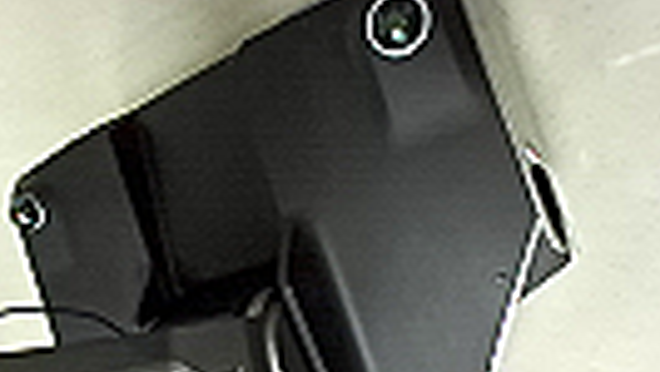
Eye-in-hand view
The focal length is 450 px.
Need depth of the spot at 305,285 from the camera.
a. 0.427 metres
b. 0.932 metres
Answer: a
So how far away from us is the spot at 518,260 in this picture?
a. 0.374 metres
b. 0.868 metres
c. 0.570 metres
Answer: a
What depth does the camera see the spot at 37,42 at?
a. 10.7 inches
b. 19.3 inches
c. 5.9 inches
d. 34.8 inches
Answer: d
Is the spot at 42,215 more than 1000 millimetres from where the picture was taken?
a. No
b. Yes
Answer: a
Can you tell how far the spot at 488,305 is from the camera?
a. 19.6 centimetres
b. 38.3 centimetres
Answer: b
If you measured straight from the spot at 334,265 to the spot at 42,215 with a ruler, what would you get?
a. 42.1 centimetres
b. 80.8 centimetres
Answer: a
